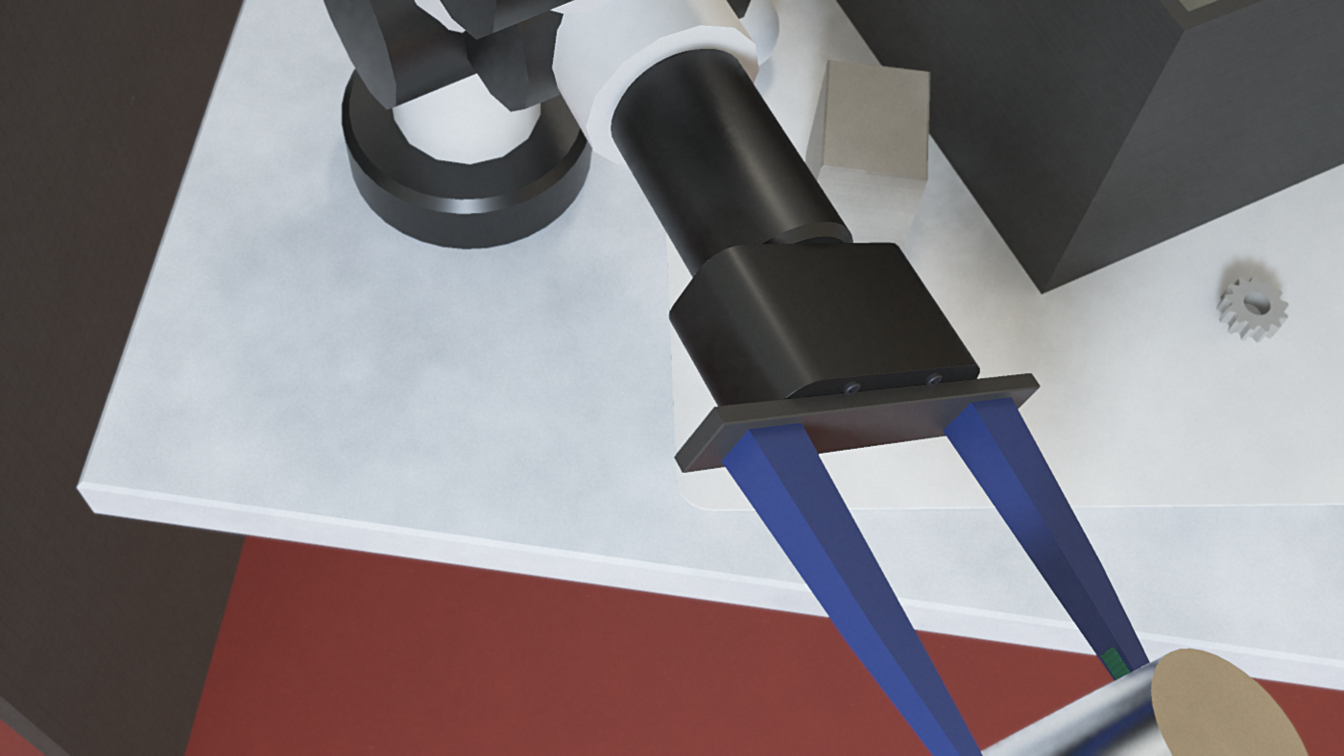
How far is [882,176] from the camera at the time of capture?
0.596 meters

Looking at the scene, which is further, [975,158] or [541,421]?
[975,158]

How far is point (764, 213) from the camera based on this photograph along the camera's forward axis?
43.9cm

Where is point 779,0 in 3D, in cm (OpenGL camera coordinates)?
(5.1, 18.0, -72.0)

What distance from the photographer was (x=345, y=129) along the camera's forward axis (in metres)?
0.632

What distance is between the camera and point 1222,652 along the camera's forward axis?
1.926 feet

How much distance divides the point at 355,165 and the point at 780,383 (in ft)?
0.955

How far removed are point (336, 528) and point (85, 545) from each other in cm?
44.6

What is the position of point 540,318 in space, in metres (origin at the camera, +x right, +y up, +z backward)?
(-0.055, 0.025, -0.632)

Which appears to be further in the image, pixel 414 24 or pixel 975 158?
pixel 975 158

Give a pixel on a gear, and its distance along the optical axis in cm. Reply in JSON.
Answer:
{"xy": [1247, 318], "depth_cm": 64.1}

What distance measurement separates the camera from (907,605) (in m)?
0.585

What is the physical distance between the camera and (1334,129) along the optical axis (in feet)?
2.134

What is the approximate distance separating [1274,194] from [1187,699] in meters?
0.399

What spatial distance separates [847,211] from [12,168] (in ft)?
1.468

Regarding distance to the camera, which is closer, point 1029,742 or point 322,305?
point 1029,742

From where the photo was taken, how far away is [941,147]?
2.241ft

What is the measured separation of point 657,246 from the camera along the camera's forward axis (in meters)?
0.652
